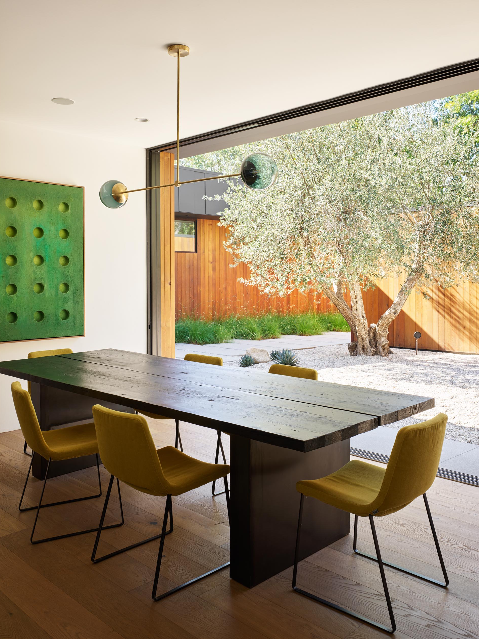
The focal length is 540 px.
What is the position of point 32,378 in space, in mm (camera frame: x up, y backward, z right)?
(-354, -3230, -1230)

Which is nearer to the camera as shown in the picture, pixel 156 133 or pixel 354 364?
pixel 156 133

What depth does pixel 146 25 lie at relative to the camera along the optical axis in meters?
2.86

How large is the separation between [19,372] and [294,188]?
167 inches

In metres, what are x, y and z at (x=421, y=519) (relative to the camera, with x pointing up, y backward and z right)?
(-1.09, -2.96, 0.99)

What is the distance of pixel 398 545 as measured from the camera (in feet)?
8.70

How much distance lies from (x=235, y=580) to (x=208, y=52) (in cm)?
284

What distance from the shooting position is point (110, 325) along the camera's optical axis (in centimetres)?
544

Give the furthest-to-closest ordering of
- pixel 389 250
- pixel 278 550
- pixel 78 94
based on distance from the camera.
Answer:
pixel 389 250, pixel 78 94, pixel 278 550

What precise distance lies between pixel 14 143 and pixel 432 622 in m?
4.62

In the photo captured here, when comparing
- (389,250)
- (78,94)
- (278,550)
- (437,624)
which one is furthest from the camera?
(389,250)

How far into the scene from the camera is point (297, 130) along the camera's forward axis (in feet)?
15.3

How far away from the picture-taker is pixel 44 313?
492 cm

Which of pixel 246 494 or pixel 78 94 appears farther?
pixel 78 94

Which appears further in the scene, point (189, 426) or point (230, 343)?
point (230, 343)

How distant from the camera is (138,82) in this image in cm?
371

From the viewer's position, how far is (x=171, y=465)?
8.37 ft

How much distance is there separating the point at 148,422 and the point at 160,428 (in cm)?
39

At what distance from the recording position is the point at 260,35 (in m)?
2.98

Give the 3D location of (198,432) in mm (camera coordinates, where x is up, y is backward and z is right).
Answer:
(-959, -4602, -351)

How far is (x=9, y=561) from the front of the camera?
2496 mm

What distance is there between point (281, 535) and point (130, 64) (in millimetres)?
2875

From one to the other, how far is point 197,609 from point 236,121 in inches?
150
